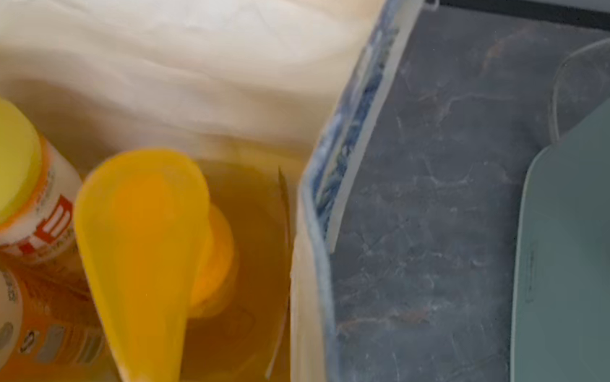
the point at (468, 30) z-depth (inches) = 17.8
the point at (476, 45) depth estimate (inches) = 17.6
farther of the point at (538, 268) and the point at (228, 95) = point at (538, 268)
